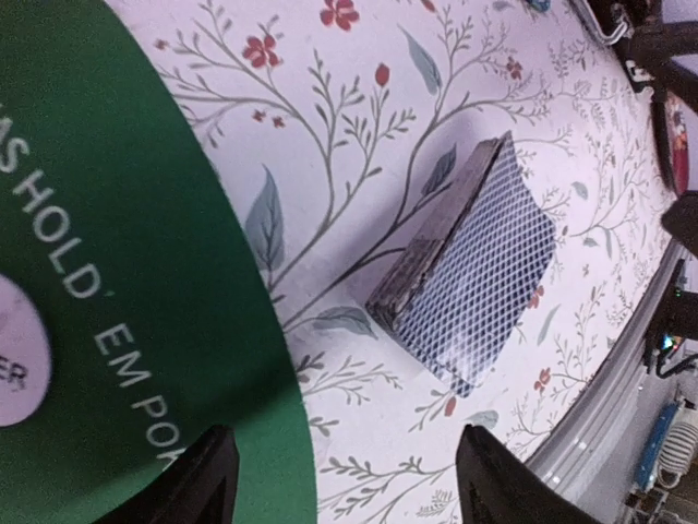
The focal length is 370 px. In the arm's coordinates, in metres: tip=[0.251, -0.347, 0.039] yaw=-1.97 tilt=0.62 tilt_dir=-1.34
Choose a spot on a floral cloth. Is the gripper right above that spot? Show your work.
Floral cloth: at (325, 108)
Going straight down, the gripper lands at: (301, 401)
Error right in the image: about 0.011 m
Error up in the image: about 0.099 m
Image right, in the arm's axes = (cos(yaw), sin(yaw)) = (cos(-1.97), sin(-1.97)) = (-0.389, -0.921)
Image up, in the arm's axes = (-sin(yaw), cos(yaw)) = (0.921, -0.389)
Move = error right * image right + error up * image up = 0.011 * (-0.389, -0.921) + 0.099 * (0.921, -0.389) = (0.087, -0.049) m
Target = tip + move = (0.251, -0.347) + (0.087, -0.049) = (0.338, -0.396) m
Length of the move = sqrt(0.087^2 + (-0.049)^2) = 0.100 m
Lined up (within 0.02 m)? 0.100 >= 0.02, so no
